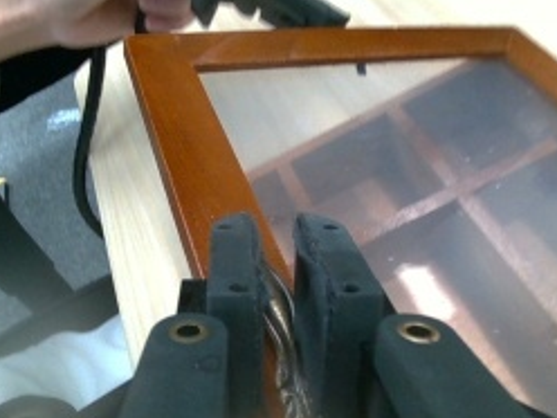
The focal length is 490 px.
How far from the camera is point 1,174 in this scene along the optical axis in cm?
167.0

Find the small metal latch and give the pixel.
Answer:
(295, 403)

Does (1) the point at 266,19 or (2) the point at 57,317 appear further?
(2) the point at 57,317

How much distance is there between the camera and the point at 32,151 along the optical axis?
168.6cm

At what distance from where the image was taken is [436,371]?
0.210 ft

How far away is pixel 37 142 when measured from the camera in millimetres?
1703

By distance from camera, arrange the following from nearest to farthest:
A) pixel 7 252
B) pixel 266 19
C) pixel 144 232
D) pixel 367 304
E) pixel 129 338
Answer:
pixel 367 304 < pixel 266 19 < pixel 129 338 < pixel 144 232 < pixel 7 252

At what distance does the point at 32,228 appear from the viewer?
58.24 inches

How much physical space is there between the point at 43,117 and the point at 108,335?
1.637 m

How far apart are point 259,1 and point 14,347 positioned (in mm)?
442

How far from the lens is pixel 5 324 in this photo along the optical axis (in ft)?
4.369

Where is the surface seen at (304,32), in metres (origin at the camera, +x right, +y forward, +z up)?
(0.012, 0.249, 0.088)

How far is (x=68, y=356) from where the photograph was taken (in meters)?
0.387

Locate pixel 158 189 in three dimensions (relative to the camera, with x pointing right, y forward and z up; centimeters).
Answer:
(-8.9, 35.6, 1.4)

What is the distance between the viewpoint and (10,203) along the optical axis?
1574 mm

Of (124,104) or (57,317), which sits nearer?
(124,104)

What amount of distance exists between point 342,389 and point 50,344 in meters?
0.397

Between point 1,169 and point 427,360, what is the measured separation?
1.919 m
